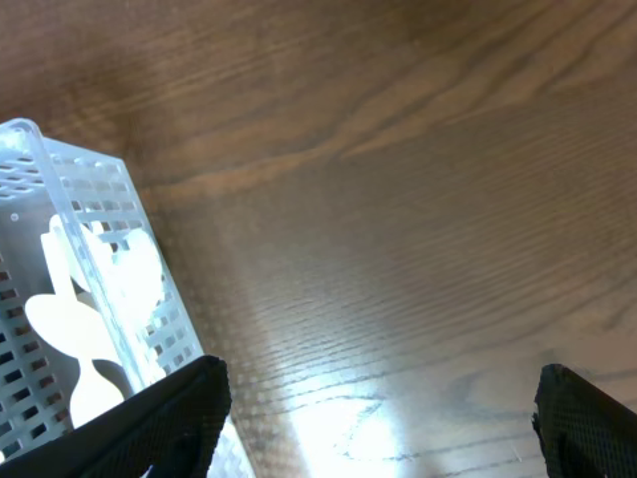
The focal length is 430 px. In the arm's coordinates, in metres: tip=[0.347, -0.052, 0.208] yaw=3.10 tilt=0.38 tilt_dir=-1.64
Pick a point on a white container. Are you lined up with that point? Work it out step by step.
White container: at (19, 161)
Going straight down, the gripper lands at: (377, 269)
Gap right in the image ≈ -0.206 m
Gap up in the image ≈ 0.068 m
Image right, in the arm's axes = (cos(yaw), sin(yaw)) = (cos(3.10), sin(3.10)) = (-0.999, 0.042)
Image up, in the arm's axes = (-sin(yaw), cos(yaw)) = (-0.042, -0.999)
Move = gap right × image right + gap up × image up = -0.206 × (-0.999, 0.042) + 0.068 × (-0.042, -0.999) = (0.203, -0.077) m
Target = tip + move = (0.347, -0.052) + (0.203, -0.077) = (0.550, -0.129) m
Distance to move = √(0.203² + (-0.077)²) = 0.217 m
Lined up (within 0.02 m)? 0.217 ≥ 0.02, so no
